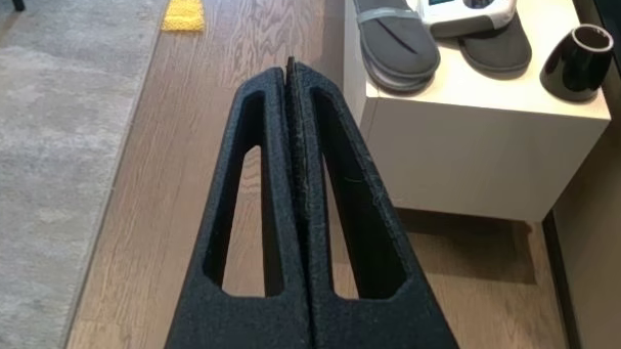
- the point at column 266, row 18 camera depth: 5.7 ft
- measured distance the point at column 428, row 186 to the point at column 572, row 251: 1.0 ft
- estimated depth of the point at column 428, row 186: 4.1 ft
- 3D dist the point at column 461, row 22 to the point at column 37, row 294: 3.0 ft
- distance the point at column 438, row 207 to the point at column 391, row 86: 1.1 ft
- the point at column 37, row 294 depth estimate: 4.0 ft
